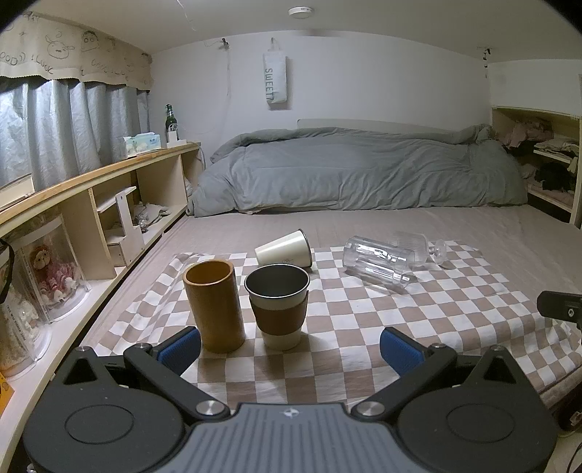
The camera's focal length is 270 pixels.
Operator: What's the depth to the surface at column 365, row 245? No need to be exact.
Robot: 526 millimetres
Operator: What's the depth to the surface at column 418, row 248? No need to be exact.
Robot: 550 millimetres
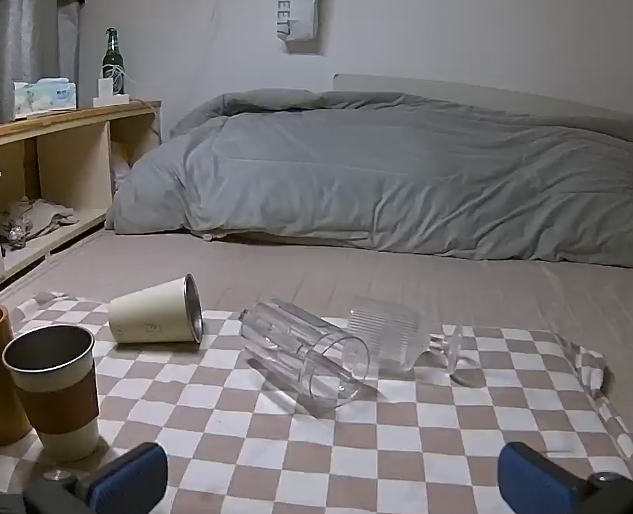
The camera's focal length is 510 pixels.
Operator: What's the depth to the surface at column 302, row 102? No need to be exact.
Robot: 1476 millimetres
Operator: What's the depth to the surface at column 313, row 214? No need to be exact.
Robot: 1220 millimetres
